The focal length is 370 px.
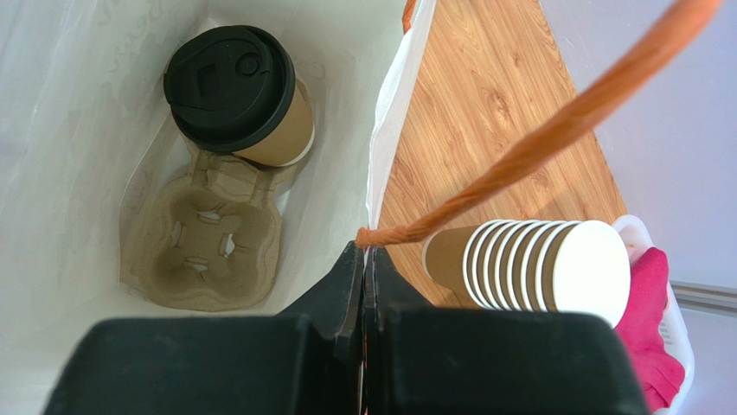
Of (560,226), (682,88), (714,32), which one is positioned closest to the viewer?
(560,226)

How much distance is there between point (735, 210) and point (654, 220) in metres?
0.098

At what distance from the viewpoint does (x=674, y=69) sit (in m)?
0.448

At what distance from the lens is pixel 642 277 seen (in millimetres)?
381

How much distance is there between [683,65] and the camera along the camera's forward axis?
1.437ft

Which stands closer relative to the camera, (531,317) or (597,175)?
(531,317)

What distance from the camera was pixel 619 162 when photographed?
0.567 metres

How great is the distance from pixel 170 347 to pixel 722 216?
2.237 ft

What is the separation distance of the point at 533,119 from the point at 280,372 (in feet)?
1.825

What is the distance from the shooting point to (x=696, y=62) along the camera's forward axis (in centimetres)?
42.8

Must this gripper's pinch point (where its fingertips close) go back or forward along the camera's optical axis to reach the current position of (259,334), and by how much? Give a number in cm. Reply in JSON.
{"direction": "back", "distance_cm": 11.6}

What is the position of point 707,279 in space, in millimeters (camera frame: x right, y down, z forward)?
(522, 115, 563)

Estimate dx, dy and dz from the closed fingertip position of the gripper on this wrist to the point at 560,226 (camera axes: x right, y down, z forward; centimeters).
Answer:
(15.1, -0.1, 13.5)

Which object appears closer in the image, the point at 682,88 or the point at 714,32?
the point at 714,32

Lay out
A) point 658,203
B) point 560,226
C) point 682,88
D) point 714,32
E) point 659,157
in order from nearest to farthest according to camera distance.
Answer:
point 560,226 < point 714,32 < point 682,88 < point 659,157 < point 658,203

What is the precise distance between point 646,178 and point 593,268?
37.5cm

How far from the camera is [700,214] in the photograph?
517mm

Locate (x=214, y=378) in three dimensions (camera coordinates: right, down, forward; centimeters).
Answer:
(-1.2, 1.4, 3.1)

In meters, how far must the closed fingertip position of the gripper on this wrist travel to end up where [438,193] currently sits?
0.309

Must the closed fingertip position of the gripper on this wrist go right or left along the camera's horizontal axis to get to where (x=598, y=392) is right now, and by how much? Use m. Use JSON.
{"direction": "right", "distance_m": 0.019}

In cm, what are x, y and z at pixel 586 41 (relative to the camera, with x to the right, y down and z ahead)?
(30.5, -22.4, 50.5)

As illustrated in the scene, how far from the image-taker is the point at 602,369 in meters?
0.031

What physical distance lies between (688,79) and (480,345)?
0.581 meters

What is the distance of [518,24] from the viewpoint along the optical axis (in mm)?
509

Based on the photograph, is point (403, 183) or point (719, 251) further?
point (719, 251)

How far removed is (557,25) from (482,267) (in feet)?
1.335

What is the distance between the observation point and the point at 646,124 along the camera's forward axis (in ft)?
1.659
